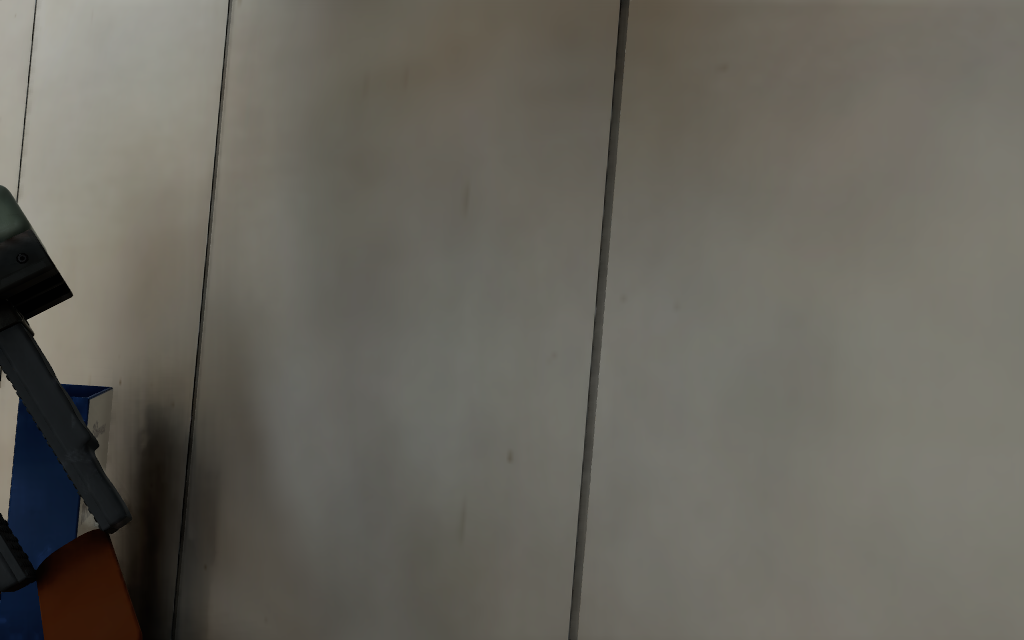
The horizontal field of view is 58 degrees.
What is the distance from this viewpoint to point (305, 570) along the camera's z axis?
0.489m

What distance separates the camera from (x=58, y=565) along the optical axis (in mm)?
388

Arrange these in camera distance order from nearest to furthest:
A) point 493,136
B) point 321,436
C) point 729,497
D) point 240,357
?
point 729,497
point 493,136
point 321,436
point 240,357

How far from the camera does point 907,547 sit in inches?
11.56

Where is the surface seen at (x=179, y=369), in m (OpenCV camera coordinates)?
(-0.211, 0.031, 0.585)

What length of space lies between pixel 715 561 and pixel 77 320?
0.533 metres

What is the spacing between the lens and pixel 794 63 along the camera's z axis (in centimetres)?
33.0

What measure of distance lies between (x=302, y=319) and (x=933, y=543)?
1.104ft

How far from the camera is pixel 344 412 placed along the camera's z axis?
477 mm

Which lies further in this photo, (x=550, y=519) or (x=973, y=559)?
(x=550, y=519)

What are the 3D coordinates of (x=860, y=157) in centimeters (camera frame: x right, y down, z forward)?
(11.8, -5.5, 31.2)

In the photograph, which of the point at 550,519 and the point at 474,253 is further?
the point at 474,253

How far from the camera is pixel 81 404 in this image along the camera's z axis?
0.510 m

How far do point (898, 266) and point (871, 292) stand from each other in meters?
0.012

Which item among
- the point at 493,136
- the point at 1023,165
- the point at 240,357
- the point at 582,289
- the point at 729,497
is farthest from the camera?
the point at 240,357

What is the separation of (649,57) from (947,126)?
0.121 m

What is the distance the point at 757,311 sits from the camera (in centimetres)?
33.2

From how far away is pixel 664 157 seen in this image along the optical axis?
0.362 m

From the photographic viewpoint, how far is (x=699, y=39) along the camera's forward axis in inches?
14.01

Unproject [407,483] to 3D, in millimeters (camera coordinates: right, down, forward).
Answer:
(-50, 79, 443)

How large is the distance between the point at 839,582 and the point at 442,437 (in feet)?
0.626

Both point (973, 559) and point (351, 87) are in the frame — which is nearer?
point (973, 559)

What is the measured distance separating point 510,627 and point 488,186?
0.196m
